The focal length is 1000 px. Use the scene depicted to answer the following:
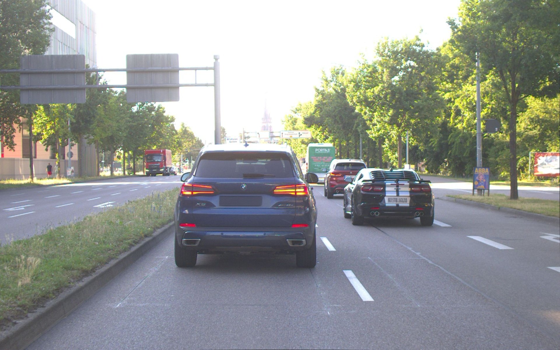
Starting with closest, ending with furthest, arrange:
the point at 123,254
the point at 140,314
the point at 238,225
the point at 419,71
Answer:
1. the point at 140,314
2. the point at 238,225
3. the point at 123,254
4. the point at 419,71

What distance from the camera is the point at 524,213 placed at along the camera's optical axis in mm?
28451

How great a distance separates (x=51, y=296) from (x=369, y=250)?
876cm

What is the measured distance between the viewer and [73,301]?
9677 mm

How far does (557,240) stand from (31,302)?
12896mm

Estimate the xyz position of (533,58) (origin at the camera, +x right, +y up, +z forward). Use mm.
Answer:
(8402, 3681, 32839)

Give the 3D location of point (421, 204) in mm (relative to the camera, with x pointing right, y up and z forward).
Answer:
(3149, -728, 21933)

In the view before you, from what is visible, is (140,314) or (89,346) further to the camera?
(140,314)

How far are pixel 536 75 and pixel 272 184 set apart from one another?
22.4m

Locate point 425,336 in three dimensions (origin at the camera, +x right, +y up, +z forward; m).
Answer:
(1.28, -1.43, 8.71)

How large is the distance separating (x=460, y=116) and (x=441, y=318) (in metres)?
68.5

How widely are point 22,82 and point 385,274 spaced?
187 feet

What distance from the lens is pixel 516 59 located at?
3360cm

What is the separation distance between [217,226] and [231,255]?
43 cm

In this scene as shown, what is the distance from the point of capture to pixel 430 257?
1589cm

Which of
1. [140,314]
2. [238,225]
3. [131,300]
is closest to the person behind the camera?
[140,314]

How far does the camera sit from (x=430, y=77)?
6299 cm

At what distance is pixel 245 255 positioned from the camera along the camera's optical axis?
1302 centimetres

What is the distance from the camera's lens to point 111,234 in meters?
16.6

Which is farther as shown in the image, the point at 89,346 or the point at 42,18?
the point at 42,18

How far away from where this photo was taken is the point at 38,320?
27.9 ft

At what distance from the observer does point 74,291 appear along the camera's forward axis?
33.4ft

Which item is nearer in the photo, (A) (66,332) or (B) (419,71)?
(A) (66,332)
